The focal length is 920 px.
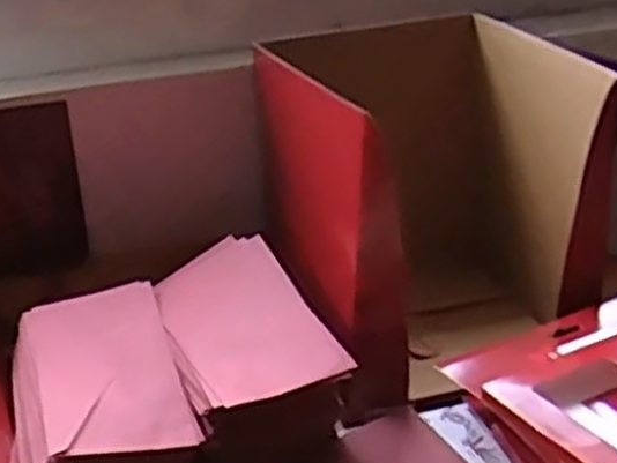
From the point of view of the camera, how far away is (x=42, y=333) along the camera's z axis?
0.648 metres

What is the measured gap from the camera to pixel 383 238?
617 mm

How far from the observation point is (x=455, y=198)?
2.891 feet

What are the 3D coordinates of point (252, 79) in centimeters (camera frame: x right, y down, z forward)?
(-4.8, -13.0, 78.4)

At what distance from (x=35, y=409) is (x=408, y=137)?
0.457 m

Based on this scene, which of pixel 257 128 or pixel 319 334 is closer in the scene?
pixel 319 334

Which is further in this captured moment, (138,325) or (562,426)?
(138,325)

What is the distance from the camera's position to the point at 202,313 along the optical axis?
2.151 feet

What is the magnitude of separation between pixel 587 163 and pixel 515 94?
0.142 metres

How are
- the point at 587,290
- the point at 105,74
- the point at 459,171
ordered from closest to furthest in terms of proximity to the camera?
the point at 587,290 → the point at 105,74 → the point at 459,171

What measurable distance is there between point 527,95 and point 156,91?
304 millimetres

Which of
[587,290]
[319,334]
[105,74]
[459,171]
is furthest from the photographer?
[459,171]

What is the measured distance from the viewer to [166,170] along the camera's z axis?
2.637 ft

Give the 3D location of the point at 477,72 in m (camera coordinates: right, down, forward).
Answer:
(0.149, -0.141, 0.829)

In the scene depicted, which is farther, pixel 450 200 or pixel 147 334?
pixel 450 200

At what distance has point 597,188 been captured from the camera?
0.657 m

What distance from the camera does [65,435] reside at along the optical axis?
545mm

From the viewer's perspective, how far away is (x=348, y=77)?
86.6cm

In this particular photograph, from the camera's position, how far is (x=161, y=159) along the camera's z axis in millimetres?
799

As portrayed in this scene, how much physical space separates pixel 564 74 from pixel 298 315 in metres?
0.265

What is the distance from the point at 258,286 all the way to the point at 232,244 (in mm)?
70

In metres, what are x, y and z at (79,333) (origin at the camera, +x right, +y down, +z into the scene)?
(-0.164, 0.073, 0.646)

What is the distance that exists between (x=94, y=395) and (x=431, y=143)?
43.1 cm
